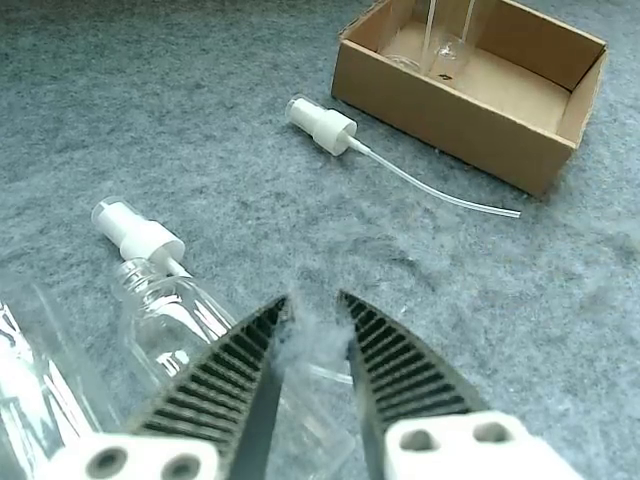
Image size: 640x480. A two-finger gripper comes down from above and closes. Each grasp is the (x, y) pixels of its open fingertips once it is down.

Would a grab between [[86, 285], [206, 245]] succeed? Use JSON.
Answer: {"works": true}

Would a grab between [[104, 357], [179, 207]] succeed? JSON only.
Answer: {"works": true}

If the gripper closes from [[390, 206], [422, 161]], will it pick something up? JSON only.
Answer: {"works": false, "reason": "off_balance"}

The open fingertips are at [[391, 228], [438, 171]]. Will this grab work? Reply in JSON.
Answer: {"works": false, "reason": "off_balance"}

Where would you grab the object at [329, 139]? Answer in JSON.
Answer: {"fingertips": [[311, 169], [370, 126]]}

